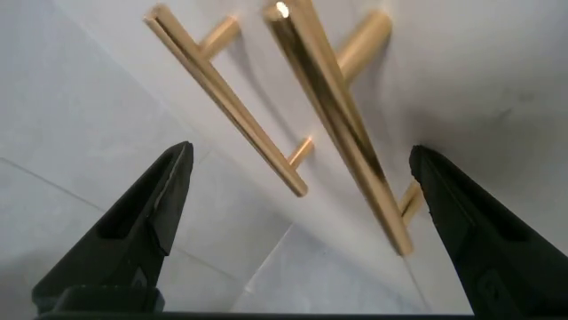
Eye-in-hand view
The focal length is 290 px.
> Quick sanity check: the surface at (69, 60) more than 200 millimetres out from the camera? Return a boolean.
True
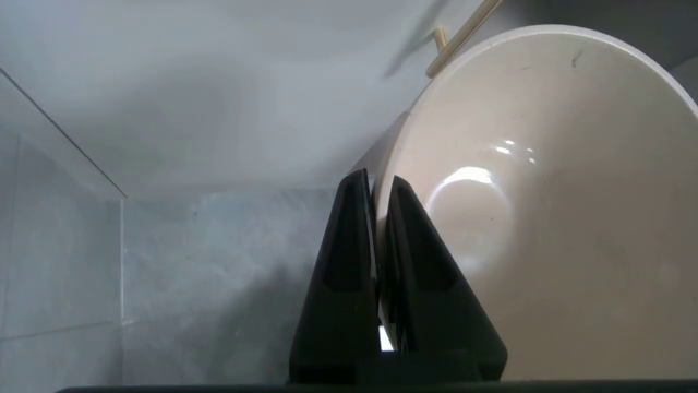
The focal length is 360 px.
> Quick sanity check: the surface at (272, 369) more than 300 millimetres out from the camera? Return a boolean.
True
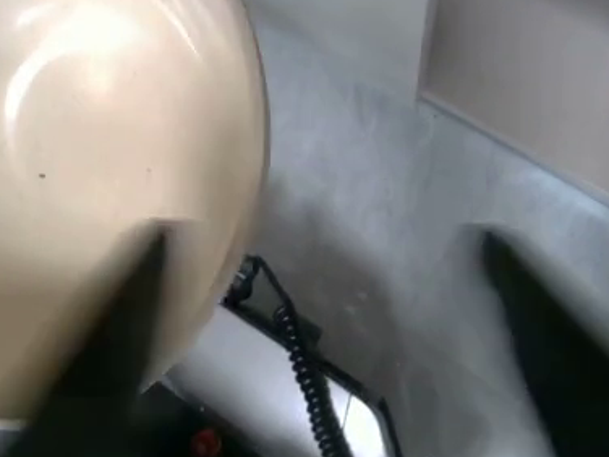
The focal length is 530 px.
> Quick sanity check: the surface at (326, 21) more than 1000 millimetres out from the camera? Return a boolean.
False
